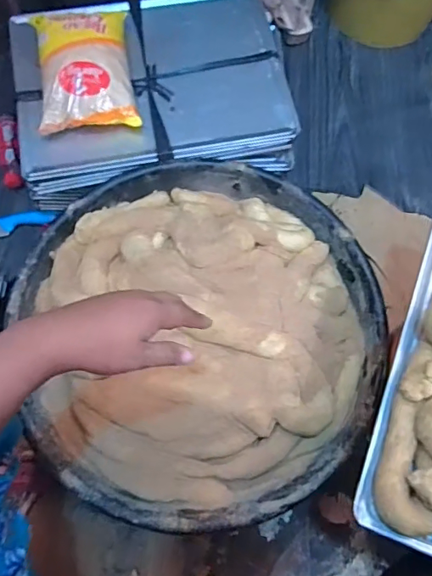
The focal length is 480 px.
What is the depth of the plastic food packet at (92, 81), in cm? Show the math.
Endpoints: (76, 12), (87, 127)
True span ≈ 19.0 cm
Span in pixels = sqrt((87 - 76)^2 + (127 - 12)^2) = 116 px
Distance = focal length * true span / span in pixels = 480 * 19.0 / 116 = 78.6 cm
